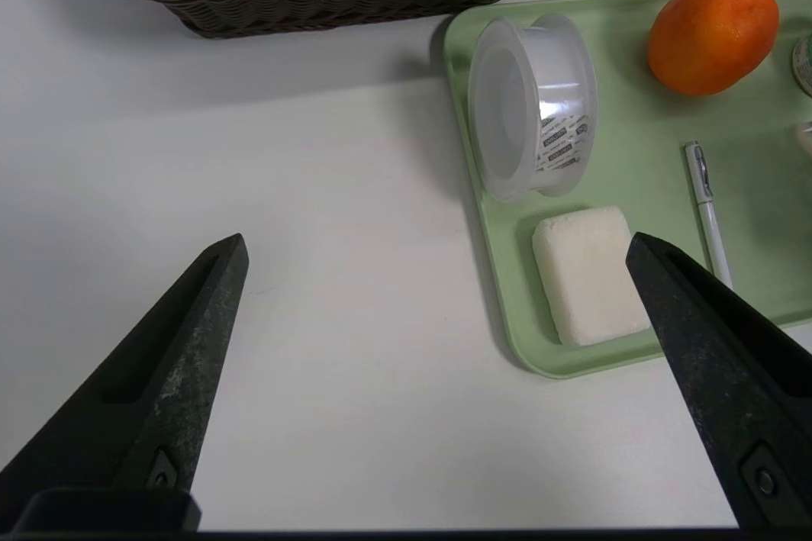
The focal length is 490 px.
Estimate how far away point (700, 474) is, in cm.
33.1
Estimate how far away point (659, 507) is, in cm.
32.4
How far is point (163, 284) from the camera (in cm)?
31.2
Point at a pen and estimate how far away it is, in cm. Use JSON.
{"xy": [694, 152], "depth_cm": 35.8}
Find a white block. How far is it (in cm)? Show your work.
Pixel: (583, 238)
Edges: (574, 212), (606, 341)
Apparent size = √((606 − 574)² + (341 − 212)²) = 133 px
Actual size ≈ 8.4 cm
Distance = focal length × actual size / apparent size = 490 × 8.4 / 133 = 30.9 cm
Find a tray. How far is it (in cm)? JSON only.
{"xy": [783, 230], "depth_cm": 36.6}
